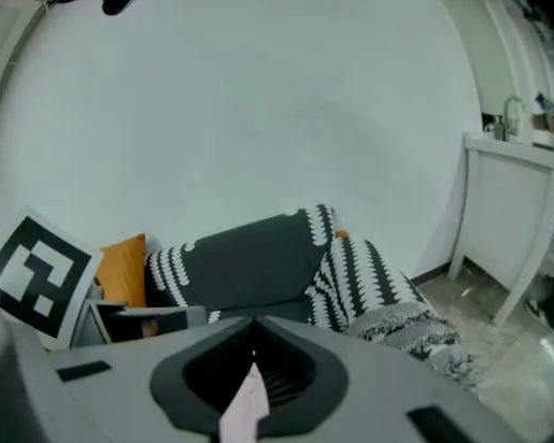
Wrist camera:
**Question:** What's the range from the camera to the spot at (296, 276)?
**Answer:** 530 millimetres

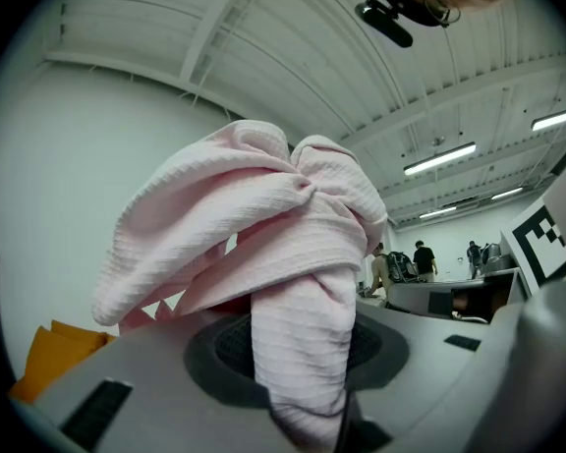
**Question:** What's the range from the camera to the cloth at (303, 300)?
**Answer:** 64 millimetres

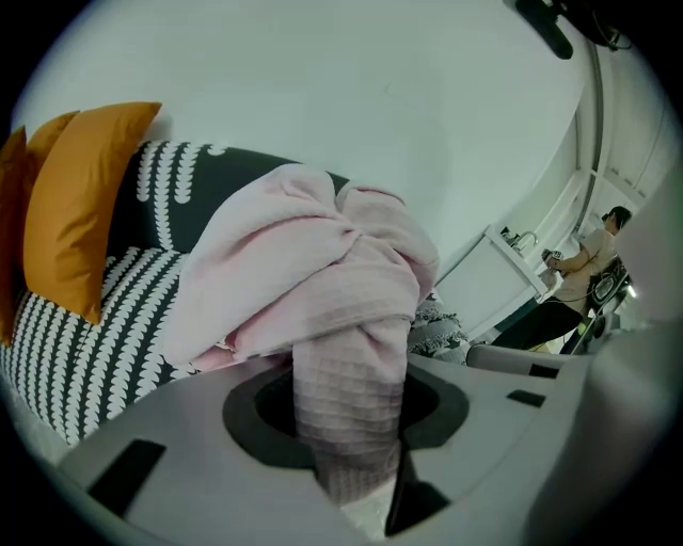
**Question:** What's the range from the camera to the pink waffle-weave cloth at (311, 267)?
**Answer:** 84 millimetres

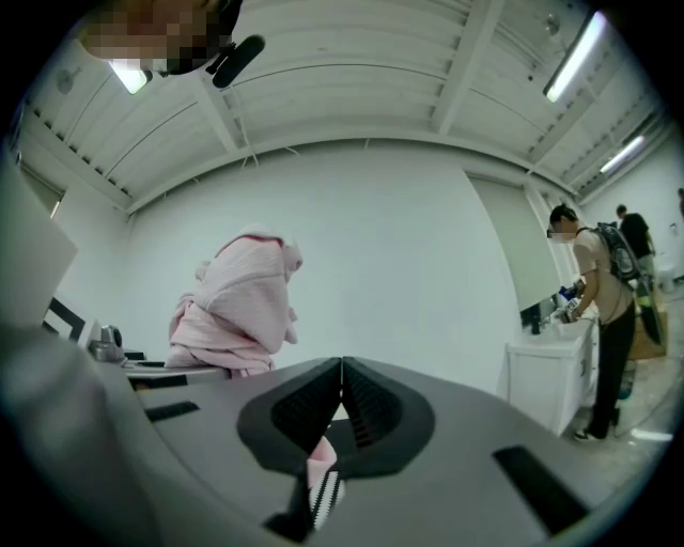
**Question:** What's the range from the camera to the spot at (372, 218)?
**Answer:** 992 millimetres

